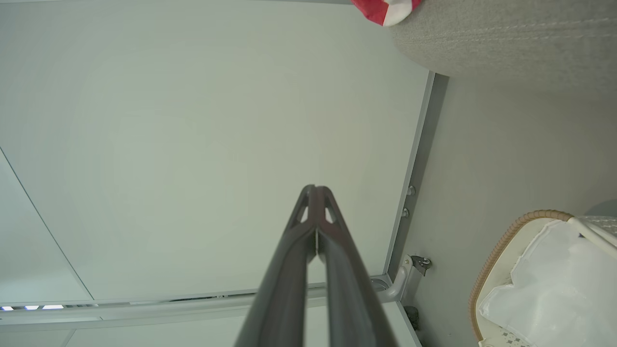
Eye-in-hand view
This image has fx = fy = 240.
Query: So how far away from us is the spot at pixel (221, 105) in this picture? Answer in cm.
Result: ~64.1 centimetres.
Query: So how far away from us is the spot at pixel (296, 44) in this picture? Answer in cm.
Result: ~59.2 centimetres.
Query: So how far away from us is the spot at pixel (189, 16) in this picture? Answer in cm.
Result: ~53.8 centimetres.
Query: So how far away from us is the spot at pixel (571, 200) in this picture? Answer in cm.
Result: ~40.2 centimetres.
Query: So how far away from us is the spot at pixel (233, 151) in this picture? Answer in cm.
Result: ~70.5 centimetres.
Query: So how far away from us is the spot at pixel (499, 223) in this picture? Answer in cm.
Result: ~55.8 centimetres.
Query: Give me the range from the camera to the spot at pixel (399, 231). Answer in cm.
Result: ~105.2 centimetres.
